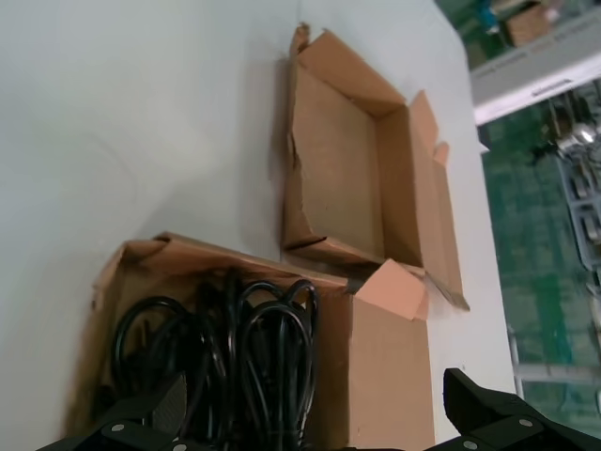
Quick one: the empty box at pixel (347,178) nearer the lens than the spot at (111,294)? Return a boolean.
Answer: false
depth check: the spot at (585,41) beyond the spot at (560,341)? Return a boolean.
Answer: false
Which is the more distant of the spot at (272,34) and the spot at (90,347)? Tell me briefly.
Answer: The farther one is the spot at (272,34).
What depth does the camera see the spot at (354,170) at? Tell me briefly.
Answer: Somewhere near 18.1 in.
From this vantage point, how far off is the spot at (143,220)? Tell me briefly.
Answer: About 10.6 in from the camera.
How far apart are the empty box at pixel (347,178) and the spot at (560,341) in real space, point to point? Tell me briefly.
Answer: That's roughly 130.2 in.
